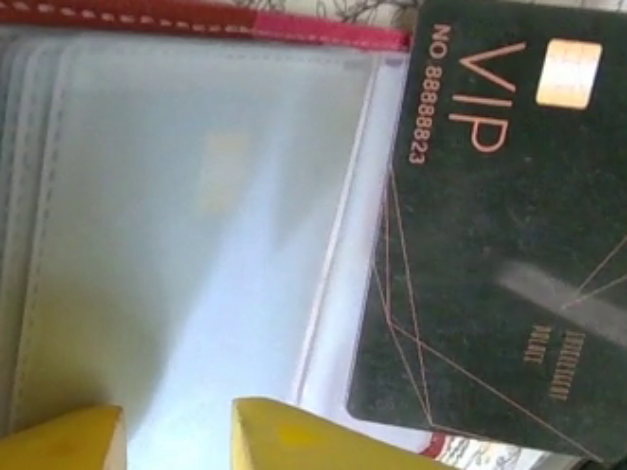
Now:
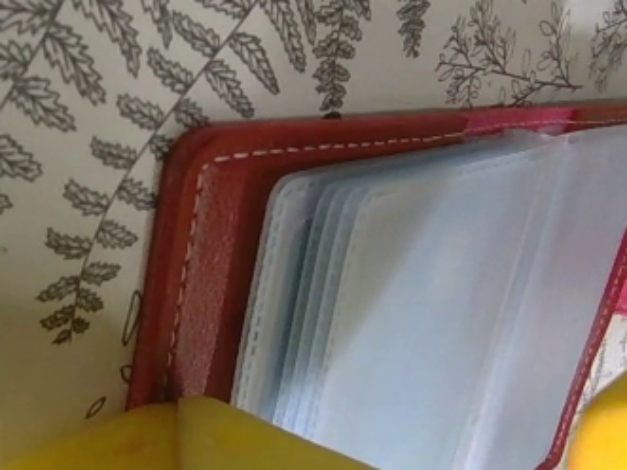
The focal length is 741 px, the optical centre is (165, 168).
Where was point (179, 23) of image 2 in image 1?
out of view
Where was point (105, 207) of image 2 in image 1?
out of view
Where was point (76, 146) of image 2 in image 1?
out of view
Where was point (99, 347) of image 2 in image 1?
out of view
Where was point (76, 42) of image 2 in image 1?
out of view
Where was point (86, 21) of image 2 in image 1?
out of view
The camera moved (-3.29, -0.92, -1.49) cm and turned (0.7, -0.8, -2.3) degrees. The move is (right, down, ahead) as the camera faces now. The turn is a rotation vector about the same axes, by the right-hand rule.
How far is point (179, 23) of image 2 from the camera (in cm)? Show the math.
In image 1: out of view, so can't triangulate
Depth by eye ≈ 7.7 cm
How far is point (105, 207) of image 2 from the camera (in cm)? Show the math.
In image 1: out of view, so can't triangulate
Depth by eye ≈ 7.8 cm
